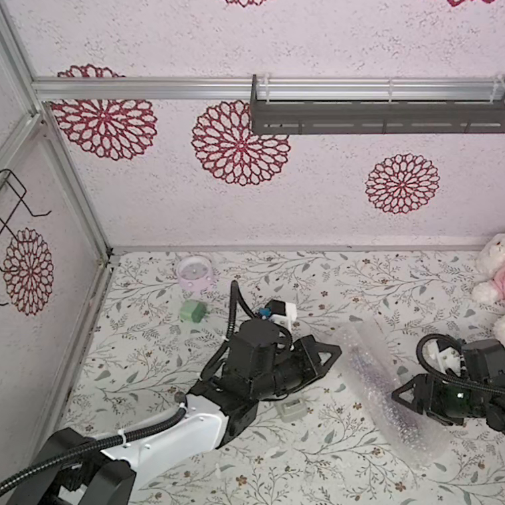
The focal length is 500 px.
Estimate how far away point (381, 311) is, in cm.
111.9
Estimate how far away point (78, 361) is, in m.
1.056
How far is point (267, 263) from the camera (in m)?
1.213
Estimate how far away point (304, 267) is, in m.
1.205
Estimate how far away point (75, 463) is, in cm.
48.7
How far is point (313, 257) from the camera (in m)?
1.226
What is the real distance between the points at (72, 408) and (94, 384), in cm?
5.9
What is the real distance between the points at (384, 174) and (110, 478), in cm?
87.8
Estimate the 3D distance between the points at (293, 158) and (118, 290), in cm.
51.1
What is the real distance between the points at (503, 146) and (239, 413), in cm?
81.2
